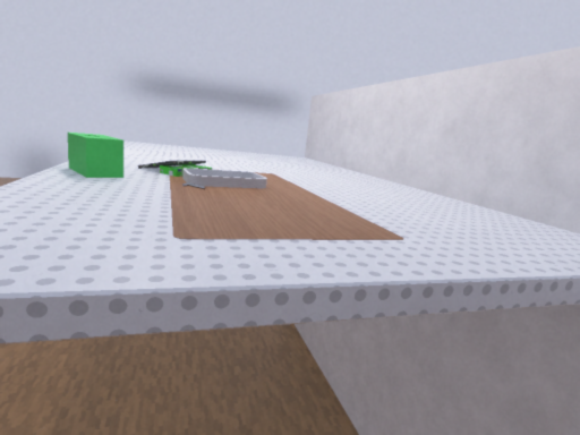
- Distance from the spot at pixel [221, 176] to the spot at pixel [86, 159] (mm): 222 millimeters
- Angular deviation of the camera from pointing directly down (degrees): 77°
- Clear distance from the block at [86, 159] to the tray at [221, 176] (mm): 93 millimeters
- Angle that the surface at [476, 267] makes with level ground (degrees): 0°
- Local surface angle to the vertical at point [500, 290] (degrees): 0°
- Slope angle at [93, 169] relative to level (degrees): 90°
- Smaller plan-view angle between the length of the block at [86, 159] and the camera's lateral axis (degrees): 46°
